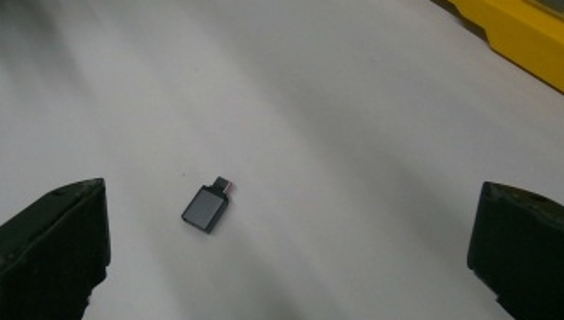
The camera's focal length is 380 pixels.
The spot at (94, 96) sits 22 centimeters from the camera.
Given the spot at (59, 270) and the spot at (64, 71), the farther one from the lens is the spot at (64, 71).
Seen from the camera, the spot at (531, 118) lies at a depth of 20 centimeters.
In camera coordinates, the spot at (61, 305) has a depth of 6 centimeters.
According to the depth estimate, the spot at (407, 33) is 24 centimeters from the camera.
